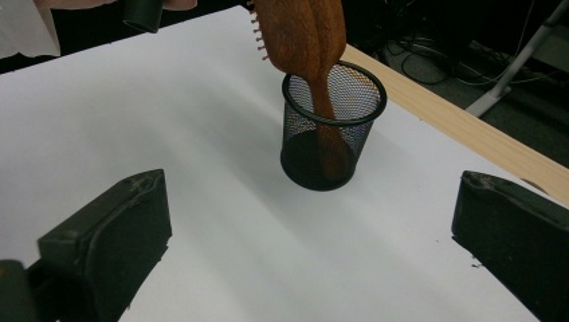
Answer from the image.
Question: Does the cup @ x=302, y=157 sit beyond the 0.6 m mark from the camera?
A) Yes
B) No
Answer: B

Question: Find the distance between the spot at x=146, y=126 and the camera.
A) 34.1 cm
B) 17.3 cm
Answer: A

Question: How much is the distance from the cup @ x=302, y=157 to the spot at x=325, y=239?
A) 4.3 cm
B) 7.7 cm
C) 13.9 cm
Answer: B

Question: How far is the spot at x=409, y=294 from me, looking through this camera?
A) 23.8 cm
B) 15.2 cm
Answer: A

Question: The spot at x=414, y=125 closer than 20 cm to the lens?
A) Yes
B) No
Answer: B

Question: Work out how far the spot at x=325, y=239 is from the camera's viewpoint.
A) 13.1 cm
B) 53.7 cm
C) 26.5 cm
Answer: C

